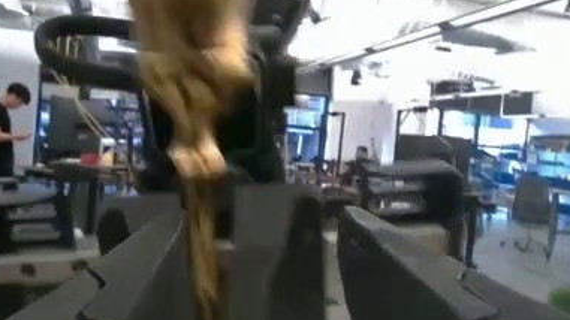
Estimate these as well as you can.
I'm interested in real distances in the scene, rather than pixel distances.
the spot at pixel column 361, row 216 distance from the spot at pixel column 406, row 35: 5.0 m
distance from the spot at pixel column 334, row 109 to the spot at pixel column 12, row 299: 5.0 m
depth of the spot at pixel column 17, row 147: 3.6 m
d(the spot at pixel column 537, row 175, the spot at pixel column 17, row 147): 4.8 m
